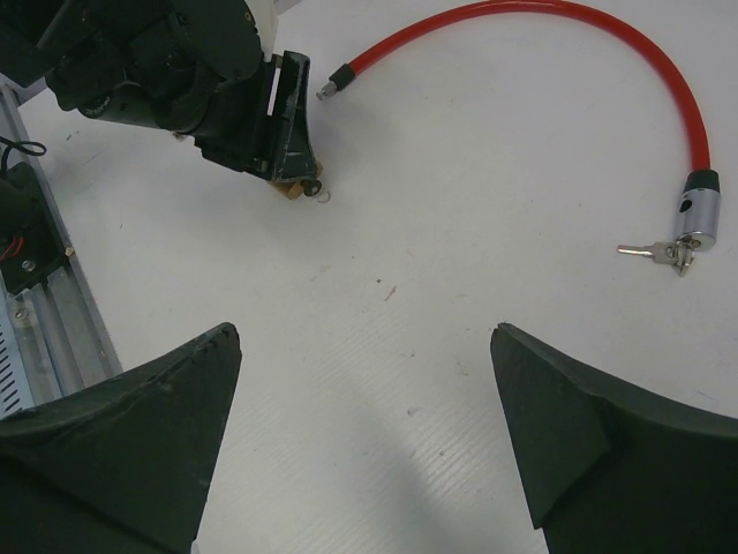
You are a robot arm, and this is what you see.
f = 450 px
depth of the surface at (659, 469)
The camera is separated from the surface at (659, 469) by 6 cm.
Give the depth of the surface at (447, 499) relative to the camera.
The camera is separated from the surface at (447, 499) by 30 cm.
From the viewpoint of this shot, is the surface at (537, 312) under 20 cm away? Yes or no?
No.
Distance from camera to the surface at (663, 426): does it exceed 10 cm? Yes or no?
No.
